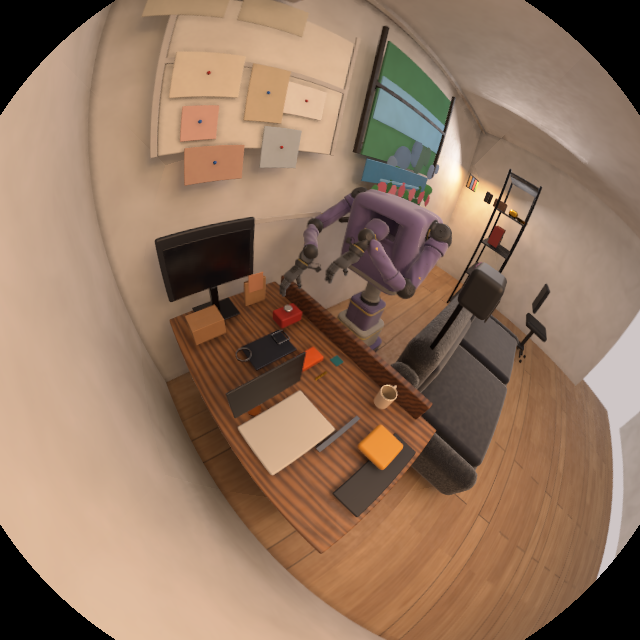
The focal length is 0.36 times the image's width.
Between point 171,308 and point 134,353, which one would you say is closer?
point 134,353

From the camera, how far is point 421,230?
862 mm

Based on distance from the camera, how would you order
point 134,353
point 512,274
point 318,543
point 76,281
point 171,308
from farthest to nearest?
point 512,274, point 171,308, point 134,353, point 318,543, point 76,281

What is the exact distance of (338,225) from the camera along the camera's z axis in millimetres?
1845

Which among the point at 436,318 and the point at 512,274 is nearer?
the point at 436,318

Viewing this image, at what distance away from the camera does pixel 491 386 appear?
149.2cm

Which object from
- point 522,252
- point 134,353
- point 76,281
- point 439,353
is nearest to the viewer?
point 76,281

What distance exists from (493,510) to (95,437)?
252.1 centimetres

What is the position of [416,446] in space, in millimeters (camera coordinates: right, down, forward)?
(407, 534, 805)

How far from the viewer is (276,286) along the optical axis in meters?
1.429

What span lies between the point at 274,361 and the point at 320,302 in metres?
1.500

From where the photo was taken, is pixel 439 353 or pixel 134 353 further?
pixel 439 353

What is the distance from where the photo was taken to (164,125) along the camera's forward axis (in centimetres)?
50.4

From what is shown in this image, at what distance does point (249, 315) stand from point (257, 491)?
1130 millimetres

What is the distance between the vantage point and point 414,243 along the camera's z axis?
0.900 meters

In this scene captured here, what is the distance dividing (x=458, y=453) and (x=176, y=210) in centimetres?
221.2

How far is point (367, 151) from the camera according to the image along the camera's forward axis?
1278 mm

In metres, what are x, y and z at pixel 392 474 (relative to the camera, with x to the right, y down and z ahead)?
(0.269, 0.574, 0.686)

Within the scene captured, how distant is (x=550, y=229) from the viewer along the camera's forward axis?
2205mm

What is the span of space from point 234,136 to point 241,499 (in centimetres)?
198.8

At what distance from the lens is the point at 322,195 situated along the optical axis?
1.516m

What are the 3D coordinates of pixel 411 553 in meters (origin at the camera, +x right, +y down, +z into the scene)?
(0.626, 1.598, 0.882)

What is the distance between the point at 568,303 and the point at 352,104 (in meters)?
4.492
